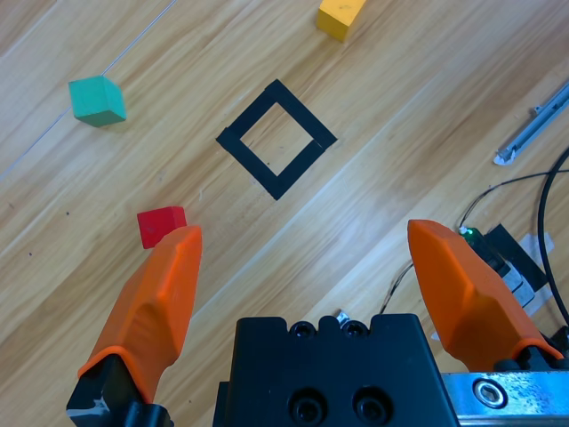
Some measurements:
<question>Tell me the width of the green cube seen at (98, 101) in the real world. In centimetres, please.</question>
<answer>Somewhere near 5.4 cm.</answer>
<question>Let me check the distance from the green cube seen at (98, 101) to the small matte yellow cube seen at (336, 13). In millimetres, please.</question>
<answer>They're about 274 mm apart.</answer>
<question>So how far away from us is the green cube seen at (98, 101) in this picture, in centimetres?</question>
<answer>37.6 cm, roughly.</answer>
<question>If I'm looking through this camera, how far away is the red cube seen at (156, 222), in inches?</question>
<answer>It's about 14.7 in away.</answer>
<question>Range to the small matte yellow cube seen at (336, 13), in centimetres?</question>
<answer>Around 37.4 cm.</answer>
